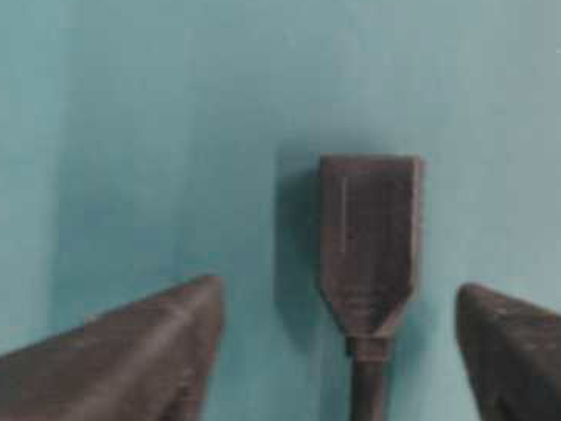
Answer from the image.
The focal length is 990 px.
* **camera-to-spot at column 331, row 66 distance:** 18.2 centimeters
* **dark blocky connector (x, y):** column 367, row 244
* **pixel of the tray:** Not in the image
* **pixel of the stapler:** Can't see any stapler
